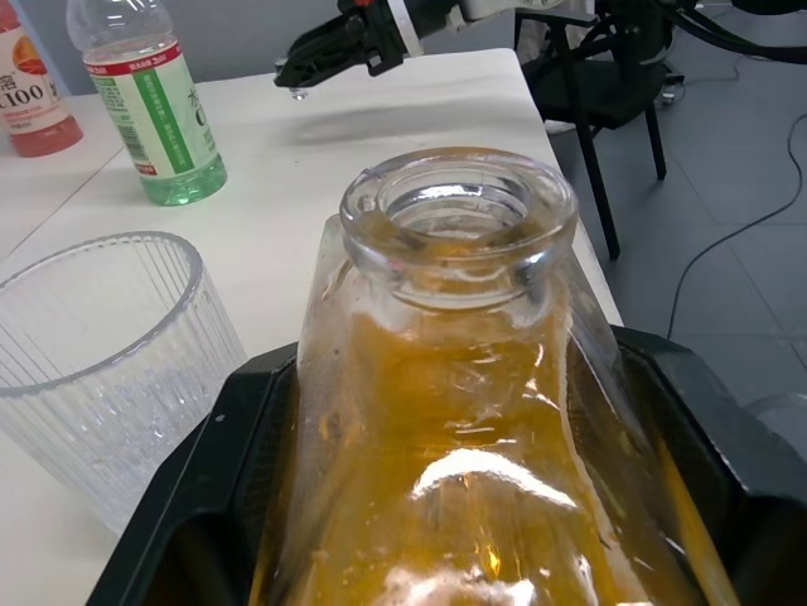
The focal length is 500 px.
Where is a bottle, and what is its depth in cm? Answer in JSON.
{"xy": [127, 43], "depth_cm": 31.3}
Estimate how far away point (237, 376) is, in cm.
7.5
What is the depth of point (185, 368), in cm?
13.6
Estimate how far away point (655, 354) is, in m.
0.073
